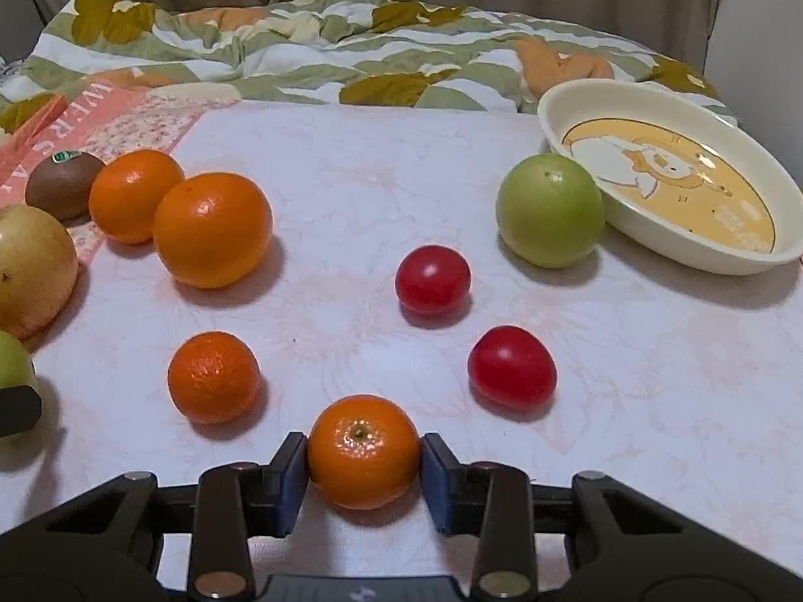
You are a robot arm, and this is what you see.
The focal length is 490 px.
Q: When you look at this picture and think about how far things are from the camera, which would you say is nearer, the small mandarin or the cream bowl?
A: Of the small mandarin and the cream bowl, the one in front from the camera's view is the small mandarin.
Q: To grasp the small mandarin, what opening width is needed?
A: The estimated width of the small mandarin is 3.2 centimetres.
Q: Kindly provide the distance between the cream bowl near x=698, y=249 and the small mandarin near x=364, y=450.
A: The small mandarin lies at a distance from the cream bowl of about 18.9 centimetres.
